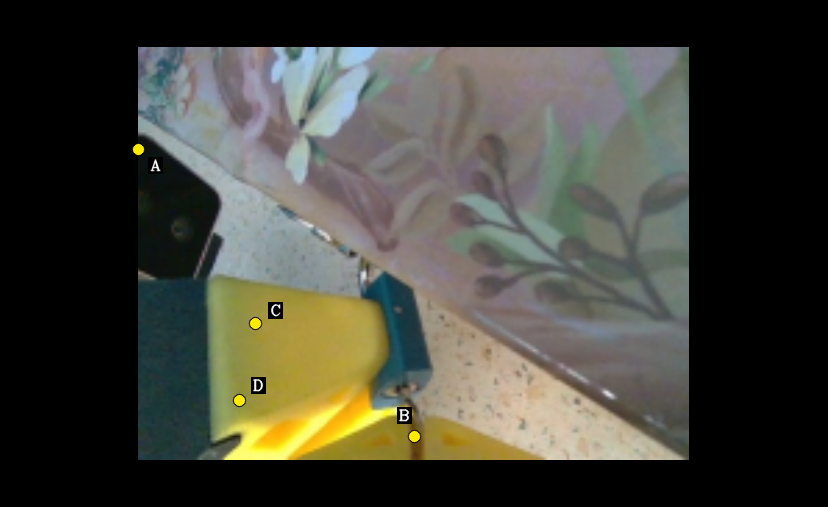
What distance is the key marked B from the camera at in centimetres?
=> Depth: 8.1 cm.
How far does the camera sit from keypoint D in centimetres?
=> 7.6 cm from the camera.
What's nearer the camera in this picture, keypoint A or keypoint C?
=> That would be keypoint C.
